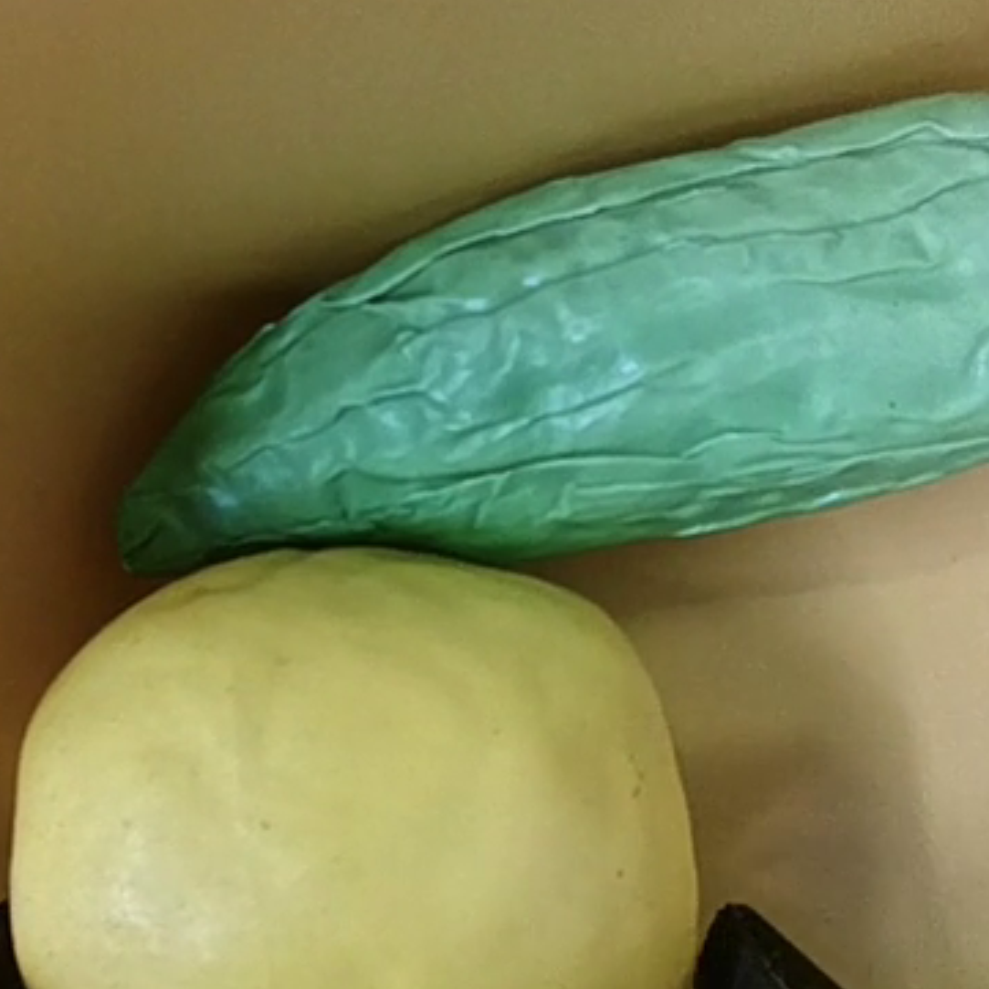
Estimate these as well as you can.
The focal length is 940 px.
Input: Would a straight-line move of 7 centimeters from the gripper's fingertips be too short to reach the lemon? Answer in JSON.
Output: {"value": false}
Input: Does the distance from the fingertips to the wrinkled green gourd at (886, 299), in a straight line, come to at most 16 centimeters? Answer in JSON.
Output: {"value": true}
